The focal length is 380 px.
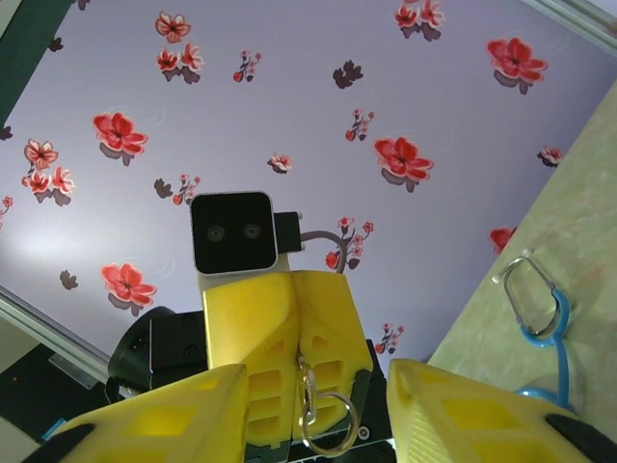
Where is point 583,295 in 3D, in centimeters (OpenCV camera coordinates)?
(29.5, 6.9, 40.2)

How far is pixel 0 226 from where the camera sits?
2.434ft

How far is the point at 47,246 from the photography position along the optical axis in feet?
2.432

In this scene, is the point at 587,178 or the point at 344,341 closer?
the point at 344,341

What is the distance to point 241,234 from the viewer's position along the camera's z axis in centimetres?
19.4

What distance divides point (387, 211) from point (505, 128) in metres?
0.271

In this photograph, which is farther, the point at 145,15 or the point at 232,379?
the point at 145,15

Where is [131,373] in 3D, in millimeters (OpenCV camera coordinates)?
(-108, 85, 225)

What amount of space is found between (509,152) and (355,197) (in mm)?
301

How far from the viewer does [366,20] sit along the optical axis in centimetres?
70.8

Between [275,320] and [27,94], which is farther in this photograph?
[27,94]

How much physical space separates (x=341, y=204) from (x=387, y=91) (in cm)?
23.1

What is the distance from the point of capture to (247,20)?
71.7 cm

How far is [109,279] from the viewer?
74.0 cm

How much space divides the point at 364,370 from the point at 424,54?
0.727 metres

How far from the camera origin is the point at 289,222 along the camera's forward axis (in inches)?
8.09

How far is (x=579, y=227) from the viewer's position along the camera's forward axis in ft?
1.564

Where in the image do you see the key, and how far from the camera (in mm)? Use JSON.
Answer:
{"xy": [307, 384], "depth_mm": 107}
